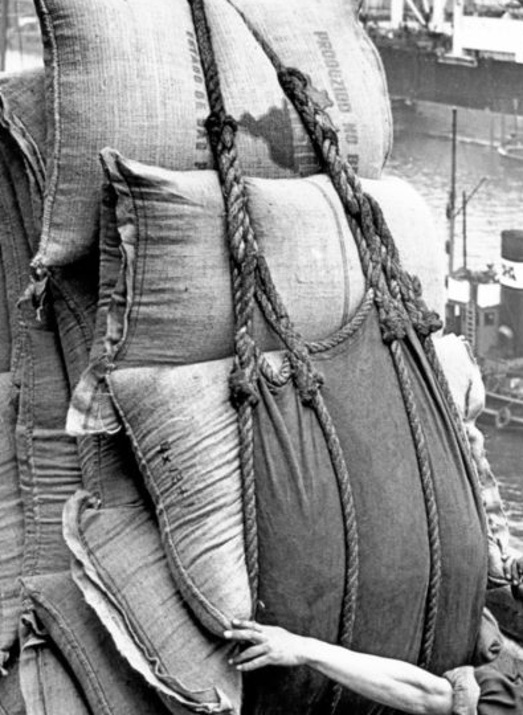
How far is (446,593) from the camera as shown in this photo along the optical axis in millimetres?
3521

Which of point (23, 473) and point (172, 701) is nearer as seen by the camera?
point (172, 701)

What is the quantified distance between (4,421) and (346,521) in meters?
1.07

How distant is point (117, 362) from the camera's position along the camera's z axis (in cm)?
351

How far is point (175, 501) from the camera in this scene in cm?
342

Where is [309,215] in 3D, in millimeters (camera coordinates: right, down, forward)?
(101, -301, 3666)

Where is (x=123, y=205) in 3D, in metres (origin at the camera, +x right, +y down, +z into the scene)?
(-0.28, -0.30, 3.47)

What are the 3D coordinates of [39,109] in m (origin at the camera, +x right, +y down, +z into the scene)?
(-0.50, -0.56, 3.88)

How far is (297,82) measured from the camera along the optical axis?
3.83 metres

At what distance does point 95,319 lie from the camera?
3749 mm

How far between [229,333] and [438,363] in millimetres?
482

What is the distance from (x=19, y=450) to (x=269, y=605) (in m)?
0.88

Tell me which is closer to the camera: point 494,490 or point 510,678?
point 510,678

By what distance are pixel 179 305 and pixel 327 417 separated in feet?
1.24

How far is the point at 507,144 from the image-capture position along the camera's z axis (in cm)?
3742

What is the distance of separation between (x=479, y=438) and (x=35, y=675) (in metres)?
1.20

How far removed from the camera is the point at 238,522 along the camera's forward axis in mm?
3360

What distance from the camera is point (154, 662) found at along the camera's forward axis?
3387 mm

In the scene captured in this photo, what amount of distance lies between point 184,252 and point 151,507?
54 cm

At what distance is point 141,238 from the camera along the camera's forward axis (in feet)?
11.4

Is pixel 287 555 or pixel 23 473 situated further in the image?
pixel 23 473
